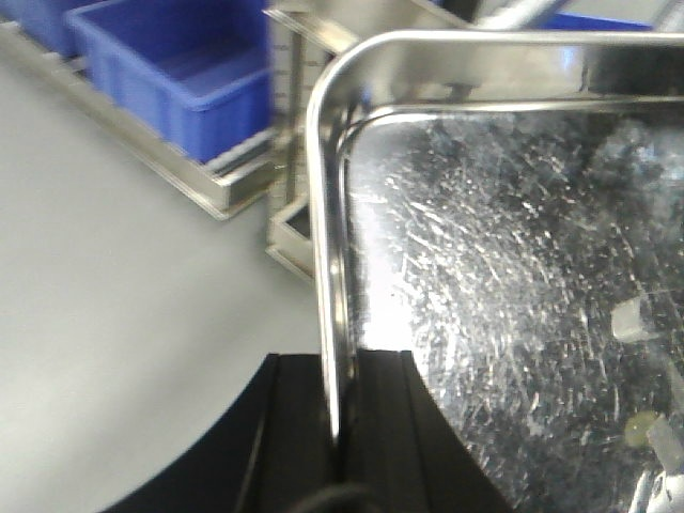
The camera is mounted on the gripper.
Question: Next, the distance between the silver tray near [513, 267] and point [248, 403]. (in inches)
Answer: 3.8 in

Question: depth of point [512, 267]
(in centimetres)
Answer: 15.7 cm

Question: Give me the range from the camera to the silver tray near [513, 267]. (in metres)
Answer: 0.157 m

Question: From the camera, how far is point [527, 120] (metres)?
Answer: 0.191 m

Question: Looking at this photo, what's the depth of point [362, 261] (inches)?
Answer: 5.9 in

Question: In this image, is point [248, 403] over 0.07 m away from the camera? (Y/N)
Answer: Y

